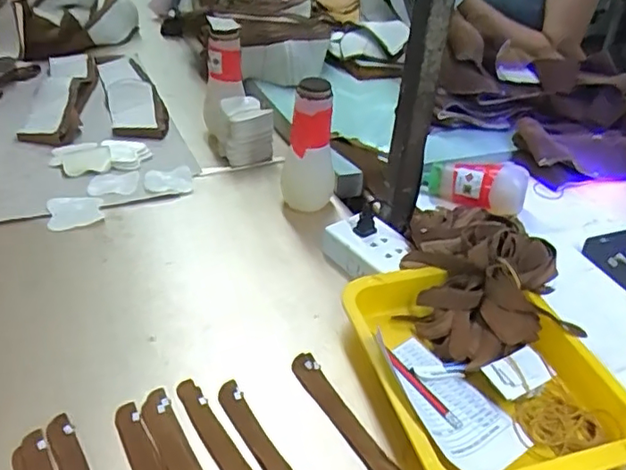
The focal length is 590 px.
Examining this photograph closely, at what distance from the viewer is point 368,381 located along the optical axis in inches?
21.83

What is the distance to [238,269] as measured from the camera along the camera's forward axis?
2.187ft

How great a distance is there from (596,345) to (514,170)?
0.273 meters

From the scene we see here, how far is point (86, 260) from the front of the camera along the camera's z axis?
0.670 m

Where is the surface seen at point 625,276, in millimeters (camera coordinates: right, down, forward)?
(361, 48, 677)

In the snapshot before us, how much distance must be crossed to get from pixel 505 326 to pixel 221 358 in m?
0.272

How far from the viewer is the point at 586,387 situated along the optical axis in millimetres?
525

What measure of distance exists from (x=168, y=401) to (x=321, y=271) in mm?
246

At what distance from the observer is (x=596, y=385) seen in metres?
0.520

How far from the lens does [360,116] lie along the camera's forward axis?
114.5cm

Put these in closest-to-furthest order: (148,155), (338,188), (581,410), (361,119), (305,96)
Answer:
(581,410), (305,96), (338,188), (148,155), (361,119)

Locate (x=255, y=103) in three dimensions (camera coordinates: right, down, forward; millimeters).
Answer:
(-84, -195, 867)

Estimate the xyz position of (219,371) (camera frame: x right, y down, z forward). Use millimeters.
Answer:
(-87, 126, 543)

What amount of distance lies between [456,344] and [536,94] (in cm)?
57.3

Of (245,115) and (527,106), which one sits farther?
(527,106)

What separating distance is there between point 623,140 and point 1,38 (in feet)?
3.422

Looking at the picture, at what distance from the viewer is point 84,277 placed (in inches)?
25.29

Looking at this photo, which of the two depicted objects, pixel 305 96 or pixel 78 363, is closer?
pixel 78 363

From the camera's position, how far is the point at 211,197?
2.629 ft

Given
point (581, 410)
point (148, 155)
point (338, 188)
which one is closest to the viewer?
point (581, 410)

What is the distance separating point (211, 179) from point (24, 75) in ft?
1.596

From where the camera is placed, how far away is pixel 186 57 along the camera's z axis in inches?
49.96

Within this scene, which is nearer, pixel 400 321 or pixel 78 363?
pixel 78 363
